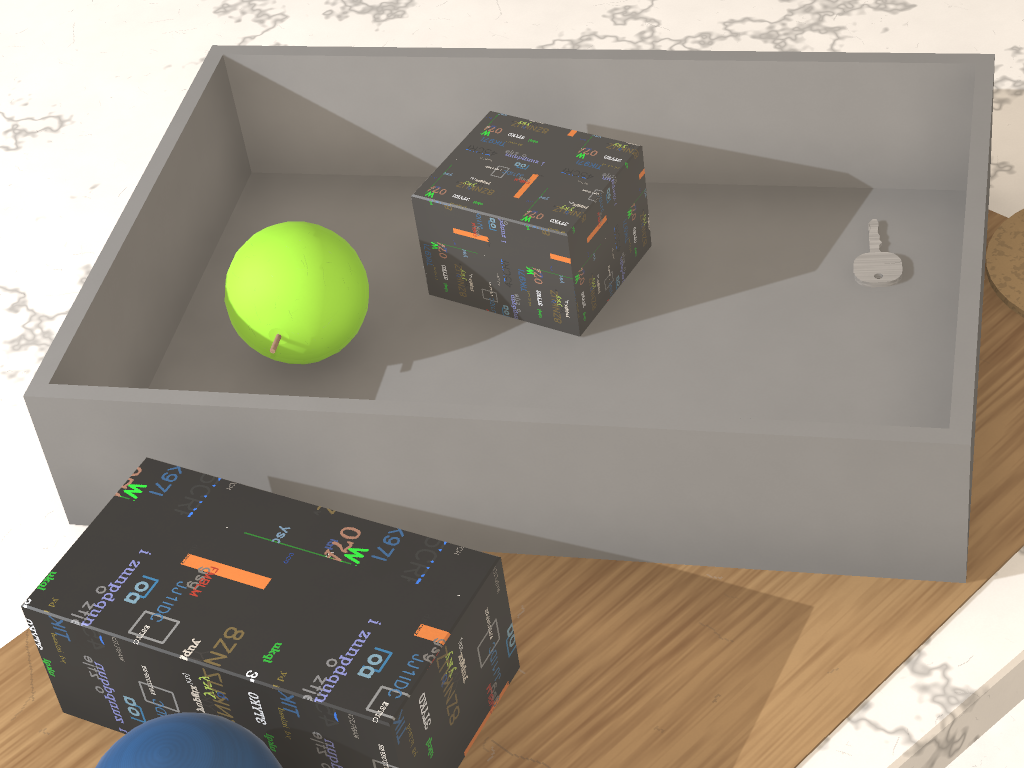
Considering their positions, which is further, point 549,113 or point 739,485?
point 549,113

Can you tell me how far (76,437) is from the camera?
0.884 meters

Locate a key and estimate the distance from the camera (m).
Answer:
[877,263], 0.982 m

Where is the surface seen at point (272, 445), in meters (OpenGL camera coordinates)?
(-0.097, -0.025, -0.864)

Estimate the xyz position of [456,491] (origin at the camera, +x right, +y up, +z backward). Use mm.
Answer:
(-22, -43, -861)

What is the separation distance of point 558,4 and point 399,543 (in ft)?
1.590

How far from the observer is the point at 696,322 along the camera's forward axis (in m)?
0.970

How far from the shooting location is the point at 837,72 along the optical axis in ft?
3.245

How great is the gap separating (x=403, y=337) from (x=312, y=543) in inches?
7.85

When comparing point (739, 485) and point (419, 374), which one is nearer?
point (739, 485)

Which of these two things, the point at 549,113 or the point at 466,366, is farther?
the point at 549,113

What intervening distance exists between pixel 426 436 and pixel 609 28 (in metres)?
0.402

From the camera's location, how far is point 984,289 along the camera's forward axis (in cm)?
96.8

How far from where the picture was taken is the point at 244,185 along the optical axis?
3.579 feet

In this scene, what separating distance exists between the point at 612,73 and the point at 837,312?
0.160 metres

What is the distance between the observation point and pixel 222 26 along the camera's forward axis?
122.0 centimetres

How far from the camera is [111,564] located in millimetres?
810

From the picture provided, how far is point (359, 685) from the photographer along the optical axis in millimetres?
751
